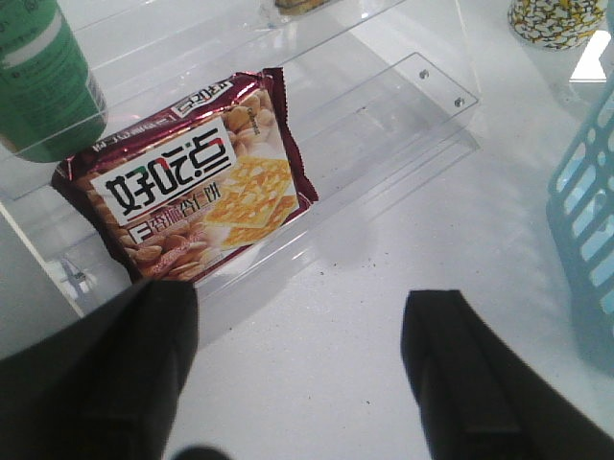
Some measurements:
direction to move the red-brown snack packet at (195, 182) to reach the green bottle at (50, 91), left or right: left
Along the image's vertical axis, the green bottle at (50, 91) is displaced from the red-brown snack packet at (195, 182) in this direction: up.
